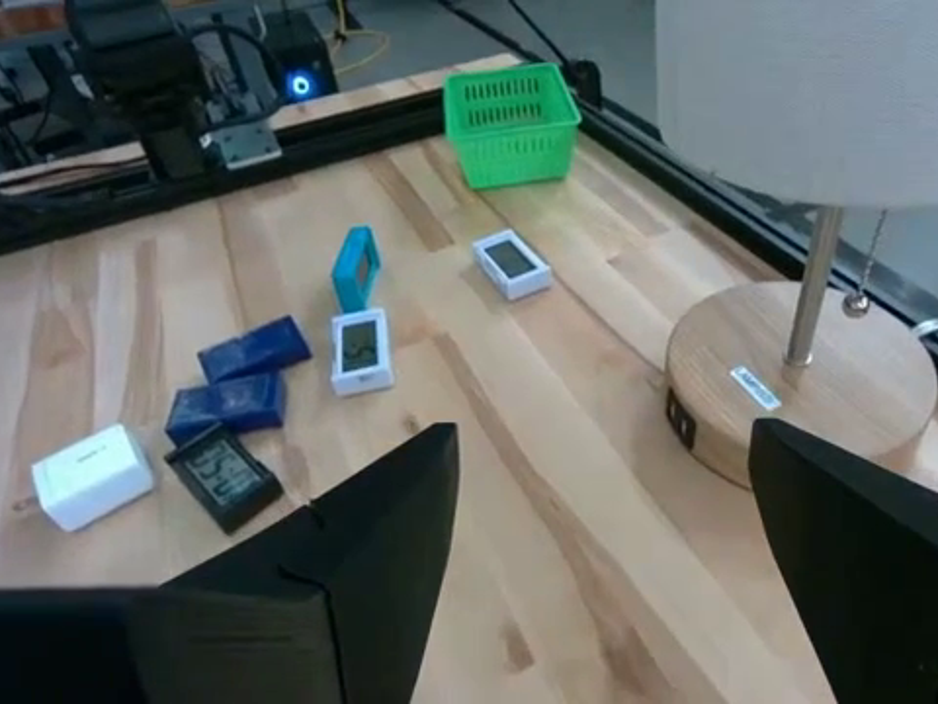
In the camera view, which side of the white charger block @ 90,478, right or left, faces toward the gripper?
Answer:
Right
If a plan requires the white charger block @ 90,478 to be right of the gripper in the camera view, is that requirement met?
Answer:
No
